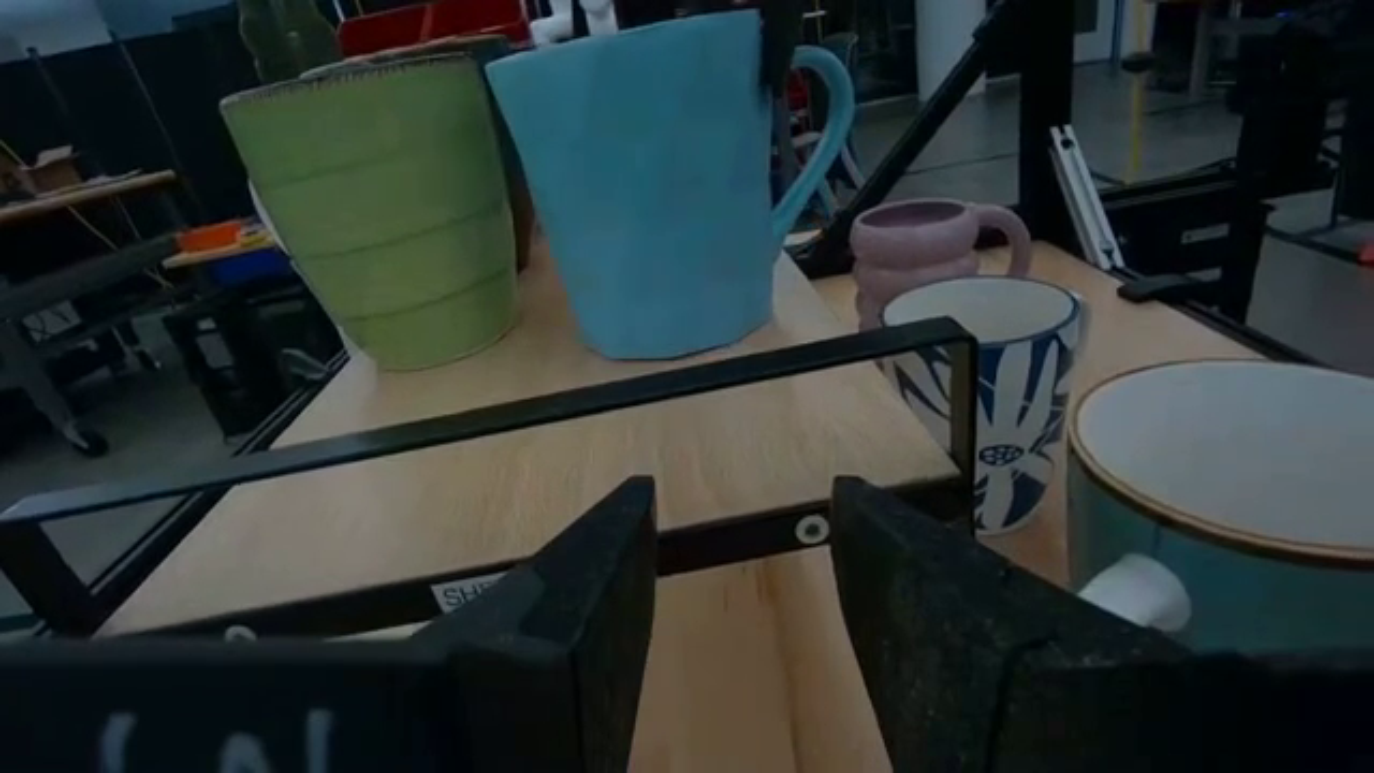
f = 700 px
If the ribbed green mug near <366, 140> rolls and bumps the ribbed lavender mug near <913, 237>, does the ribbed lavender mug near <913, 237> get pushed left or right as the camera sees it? Right
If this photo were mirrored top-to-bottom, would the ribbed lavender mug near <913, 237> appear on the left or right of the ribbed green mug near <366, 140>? Right
